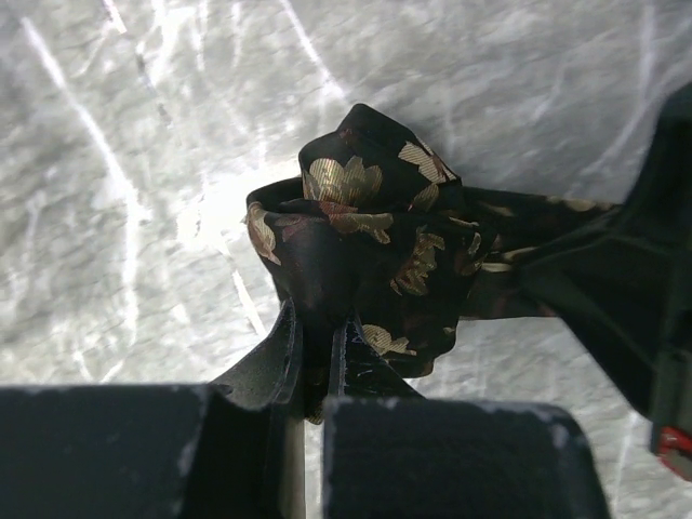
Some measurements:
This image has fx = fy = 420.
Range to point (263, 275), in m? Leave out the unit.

0.211

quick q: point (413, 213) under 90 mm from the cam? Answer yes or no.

No

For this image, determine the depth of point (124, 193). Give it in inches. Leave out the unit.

8.2

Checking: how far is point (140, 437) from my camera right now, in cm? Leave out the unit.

3.2

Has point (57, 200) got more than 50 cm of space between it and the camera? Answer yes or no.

No

